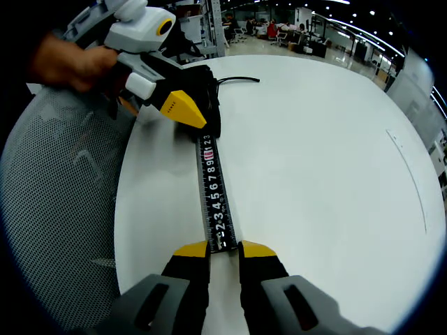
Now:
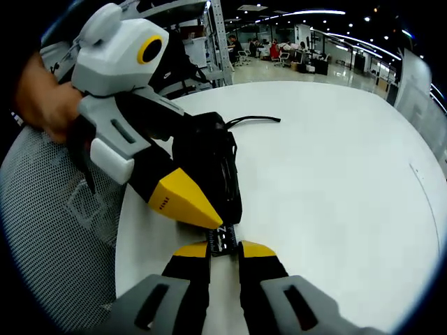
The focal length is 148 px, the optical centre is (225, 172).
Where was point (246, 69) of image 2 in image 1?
[241, 46]
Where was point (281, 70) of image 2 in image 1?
[277, 50]
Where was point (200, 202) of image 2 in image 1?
[193, 107]
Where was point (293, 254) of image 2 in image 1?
[261, 160]
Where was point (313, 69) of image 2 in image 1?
[310, 51]
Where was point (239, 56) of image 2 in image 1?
[235, 34]
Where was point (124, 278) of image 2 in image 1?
[125, 193]
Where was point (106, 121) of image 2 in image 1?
[138, 65]
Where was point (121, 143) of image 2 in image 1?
[149, 74]
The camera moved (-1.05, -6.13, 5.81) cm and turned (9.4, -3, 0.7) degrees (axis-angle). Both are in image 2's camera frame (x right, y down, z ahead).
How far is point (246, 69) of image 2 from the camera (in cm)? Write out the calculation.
Same point in image 1: (241, 46)
Lens distortion: too large to triangulate
Depth: about 328.8 cm
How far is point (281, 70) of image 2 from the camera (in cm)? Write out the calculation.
Same point in image 1: (277, 50)
Lens distortion: too large to triangulate
Depth: about 305.0 cm
